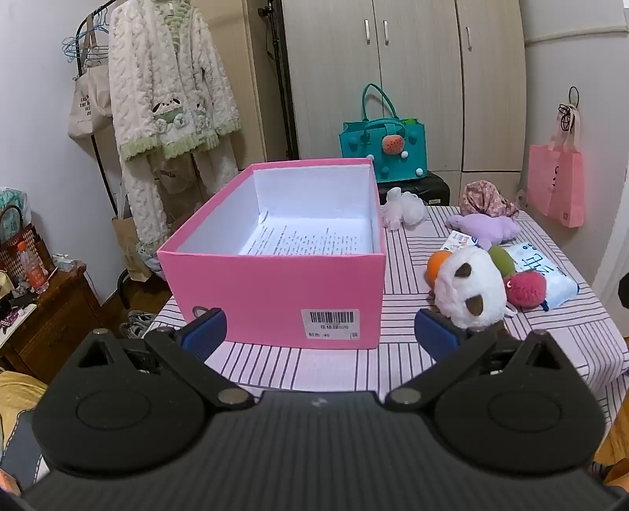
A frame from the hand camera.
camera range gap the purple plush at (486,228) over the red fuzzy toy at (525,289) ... 12.5 centimeters
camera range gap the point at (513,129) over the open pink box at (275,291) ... 77.6 centimeters
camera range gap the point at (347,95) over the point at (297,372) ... 75.5 centimeters
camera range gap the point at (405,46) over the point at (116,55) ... 31.6 centimeters
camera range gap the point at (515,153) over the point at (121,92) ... 44.4 centimeters
